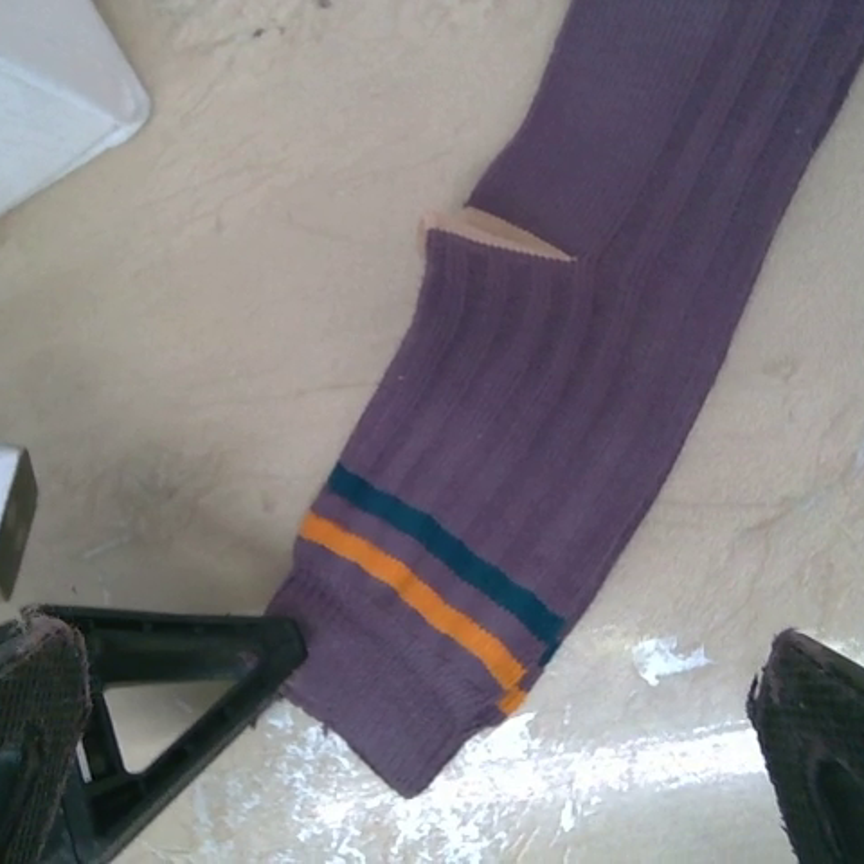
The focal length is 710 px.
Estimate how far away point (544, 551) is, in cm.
21.9
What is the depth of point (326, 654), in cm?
24.0
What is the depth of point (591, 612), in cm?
22.4
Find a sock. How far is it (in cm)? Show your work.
Location: (510, 454)
Edge pixels: (420, 290), (693, 419)
Span in the image = sqrt((693 - 420)**2 + (419 - 290)**2) = 302 px
Physical span ~ 9.2 cm
Distance from the camera = focal length * physical span / span in the image = 710 * 9.2 / 302 = 21.6 cm
